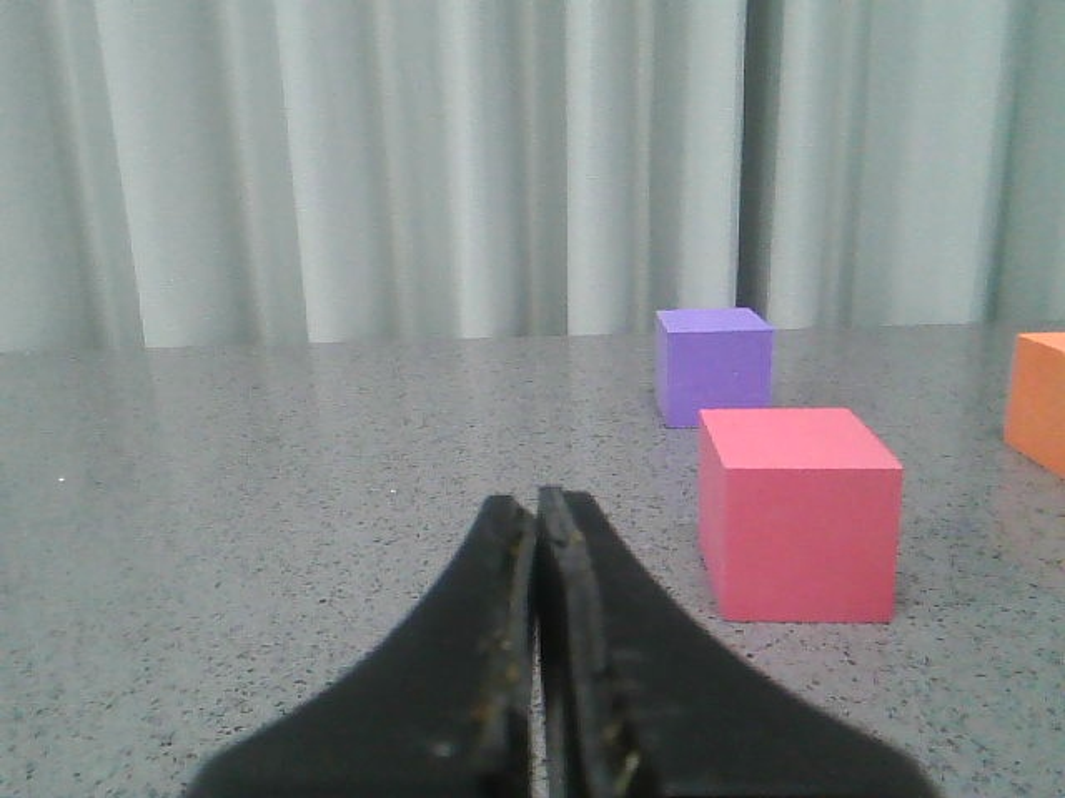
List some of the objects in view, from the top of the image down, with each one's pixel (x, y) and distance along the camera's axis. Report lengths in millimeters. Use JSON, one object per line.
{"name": "white curtain", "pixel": [275, 172], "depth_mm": 707}
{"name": "purple cube", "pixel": [704, 358], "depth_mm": 477}
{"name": "pink cube", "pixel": [799, 509], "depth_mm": 284}

